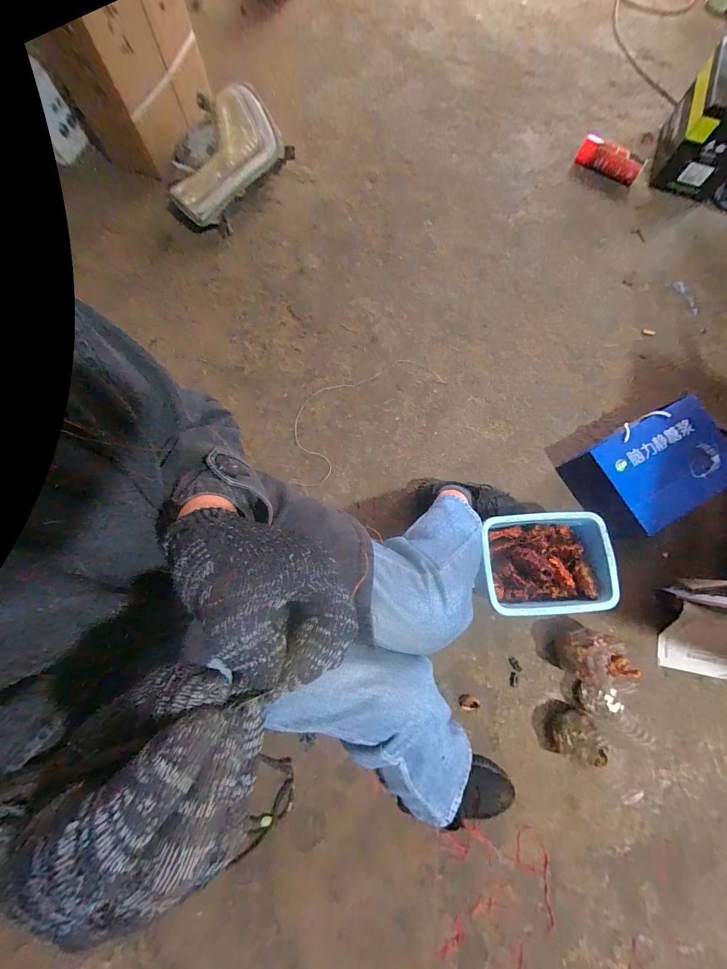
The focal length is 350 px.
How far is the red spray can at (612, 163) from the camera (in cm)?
119.0
